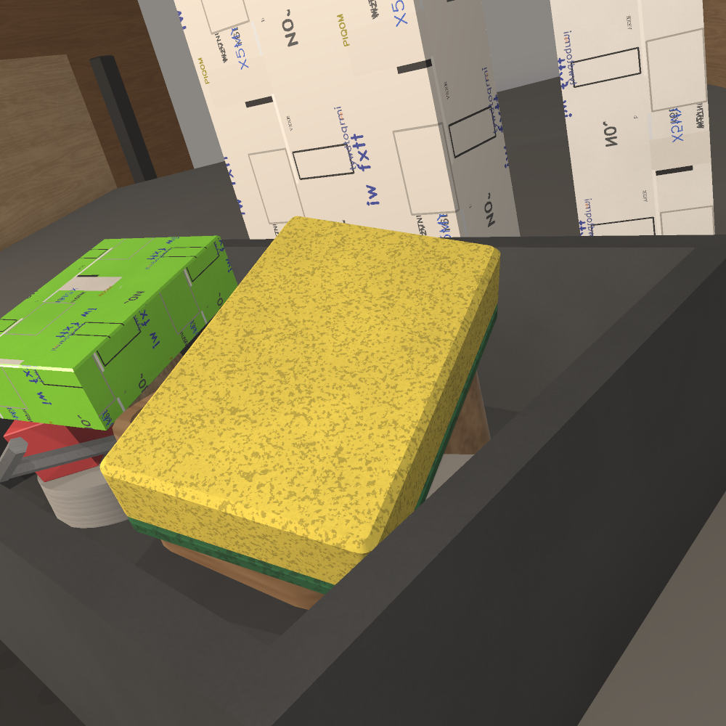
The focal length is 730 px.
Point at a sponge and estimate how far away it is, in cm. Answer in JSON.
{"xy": [312, 401], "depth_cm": 18.3}
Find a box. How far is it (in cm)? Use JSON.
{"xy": [108, 328], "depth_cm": 27.1}
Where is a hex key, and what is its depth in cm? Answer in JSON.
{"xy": [48, 458], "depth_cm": 27.9}
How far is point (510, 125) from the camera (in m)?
1.012
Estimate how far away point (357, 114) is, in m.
0.377
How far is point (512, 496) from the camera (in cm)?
13.9
